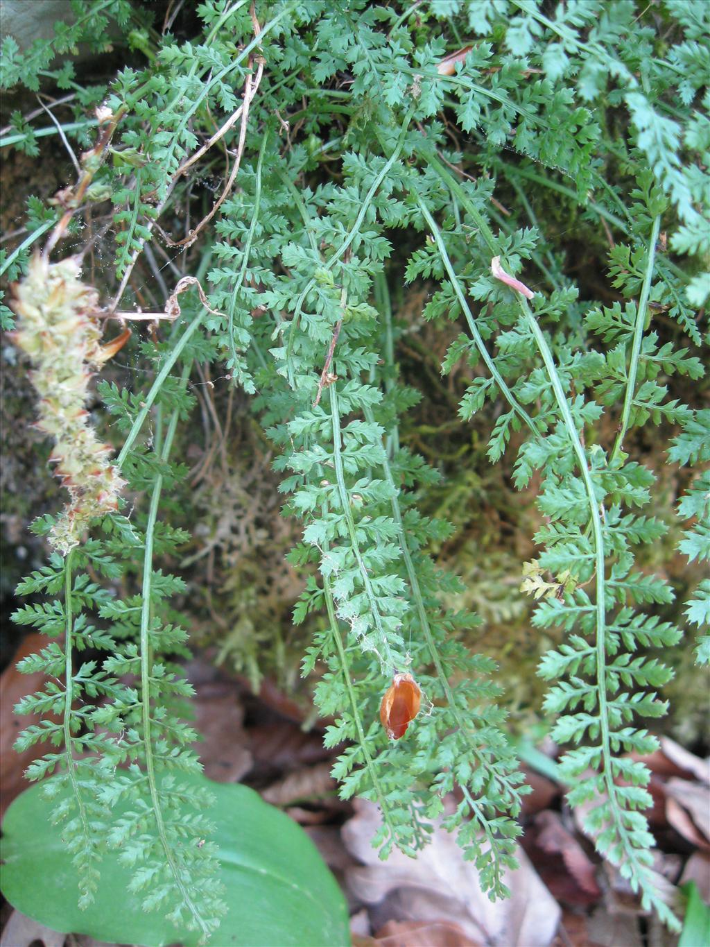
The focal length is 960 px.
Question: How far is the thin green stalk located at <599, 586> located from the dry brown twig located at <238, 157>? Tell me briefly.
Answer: roughly 8.7cm

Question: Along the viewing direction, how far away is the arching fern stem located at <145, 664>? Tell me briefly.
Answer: 15.1cm from the camera.

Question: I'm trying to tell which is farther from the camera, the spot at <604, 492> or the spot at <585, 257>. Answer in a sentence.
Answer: The spot at <585, 257> is further away.

